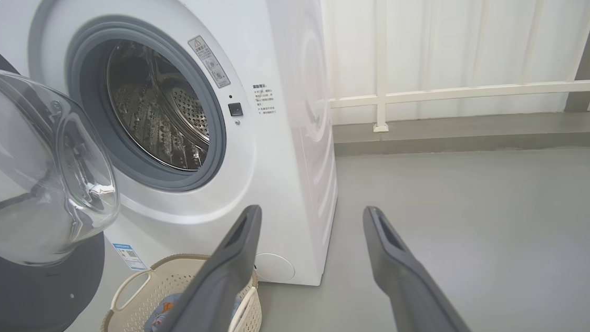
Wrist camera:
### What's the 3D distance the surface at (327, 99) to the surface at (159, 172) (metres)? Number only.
0.492

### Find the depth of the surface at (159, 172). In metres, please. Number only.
0.627

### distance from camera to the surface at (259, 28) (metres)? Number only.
0.377

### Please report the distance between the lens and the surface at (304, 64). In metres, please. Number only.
0.533

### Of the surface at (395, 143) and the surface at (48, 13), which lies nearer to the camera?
surface at (48, 13)

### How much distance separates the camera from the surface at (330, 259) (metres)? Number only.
0.720

